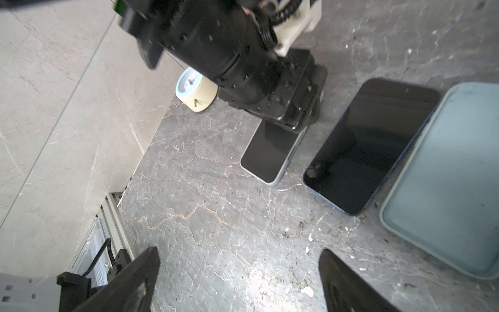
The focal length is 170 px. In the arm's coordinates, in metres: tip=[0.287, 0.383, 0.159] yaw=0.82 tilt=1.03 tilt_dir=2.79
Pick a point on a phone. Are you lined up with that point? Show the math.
Phone: pixel (388, 112)
Spot straight below the gripper: (304, 249)
Gap right in the picture ≈ 0.116 m
Gap up in the picture ≈ 0.128 m
Picture right, in the arm's axes = (cos(yaw), sin(yaw)) = (cos(0.82), sin(0.82)) = (0.682, 0.731)
Picture up, in the arm's axes = (-sin(yaw), cos(yaw)) = (-0.731, 0.682)
Move = gap right * picture right + gap up * picture up = 0.116 * (0.682, 0.731) + 0.128 * (-0.731, 0.682) = (-0.014, 0.172) m
Goal = tip + move = (0.287, 0.383) + (-0.014, 0.172) = (0.273, 0.555) m
Length of the move = sqrt((-0.014)^2 + 0.172^2) = 0.173 m
Lined up (within 0.02 m)? 0.173 >= 0.02, so no
